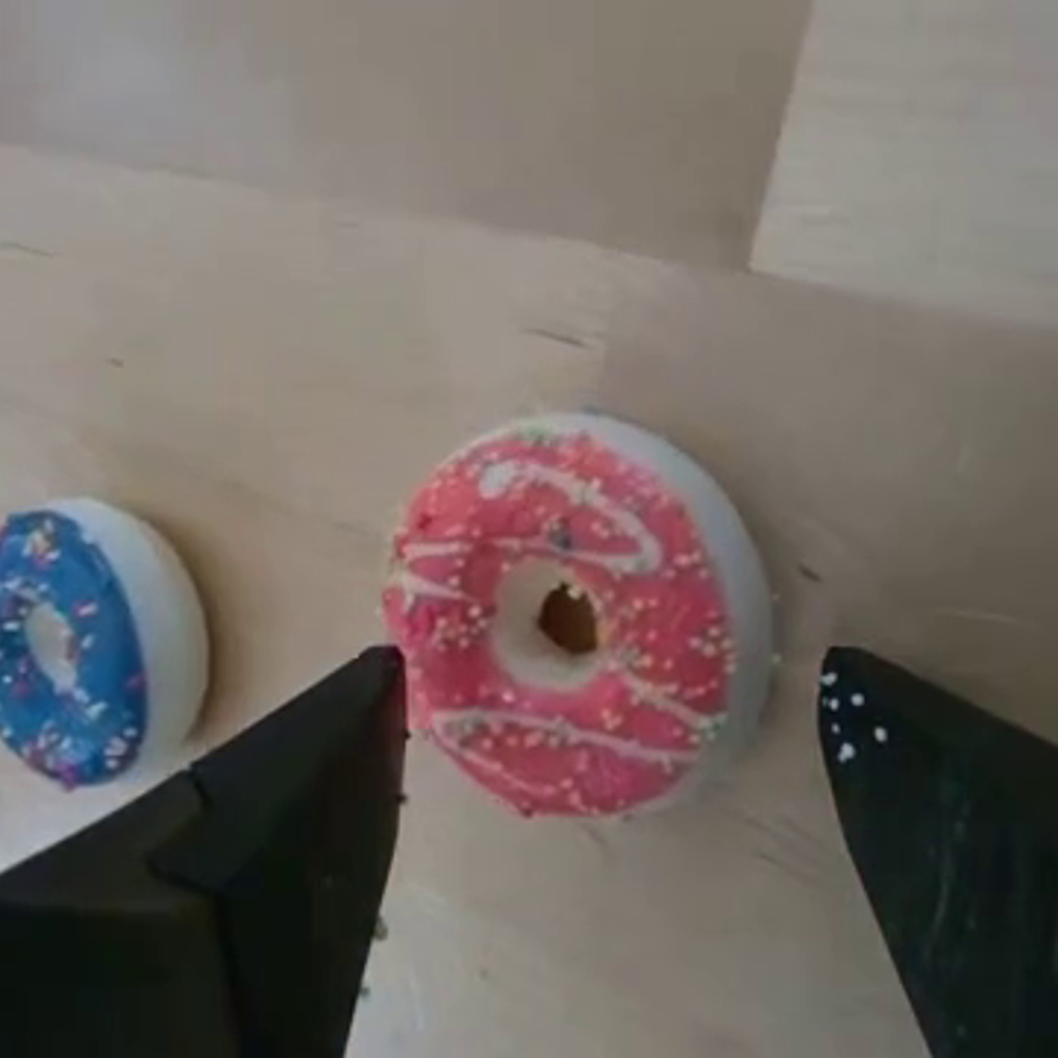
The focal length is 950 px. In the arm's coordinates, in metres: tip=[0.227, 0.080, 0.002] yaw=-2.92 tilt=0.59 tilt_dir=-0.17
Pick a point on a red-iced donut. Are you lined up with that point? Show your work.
Red-iced donut: at (571, 612)
Where the gripper would land: (633, 691)
Gap right in the image ≈ -0.011 m
Gap up in the image ≈ 0.008 m
Image right, in the arm's axes = (cos(yaw), sin(yaw)) = (cos(-2.92), sin(-2.92)) = (-0.976, -0.220)
Image up, in the arm's axes = (-sin(yaw), cos(yaw)) = (0.220, -0.976)
Move = gap right · image right + gap up · image up = -0.011 · (-0.976, -0.220) + 0.008 · (0.220, -0.976) = (0.012, -0.005) m
Goal = tip + move = (0.227, 0.080) + (0.012, -0.005) = (0.239, 0.075) m
Length of the move = √(0.012² + (-0.005)²) = 0.013 m
Lined up (within 0.02 m)? 0.013 < 0.02, so yes
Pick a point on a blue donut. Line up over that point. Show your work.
Blue donut: at (77, 639)
Where the gripper would land: (633, 691)
Gap right in the image ≈ -0.092 m
Gap up in the image ≈ -0.005 m (as if seen from straight overhead; perspective puts the point's pixel above the landing spot)
Image right, in the arm's axes = (cos(yaw), sin(yaw)) = (cos(-2.92), sin(-2.92)) = (-0.976, -0.220)
Image up, in the arm's axes = (-sin(yaw), cos(yaw)) = (0.220, -0.976)
Move = gap right · image right + gap up · image up = -0.092 · (-0.976, -0.220) + (-0.005) · (0.220, -0.976) = (0.089, 0.025) m
Goal = tip + move = (0.227, 0.080) + (0.089, 0.025) = (0.316, 0.105) m
Length of the move = √(0.089² + 0.025²) = 0.092 m
Lined up already (within 0.02 m)? 0.092 ≥ 0.02, so no
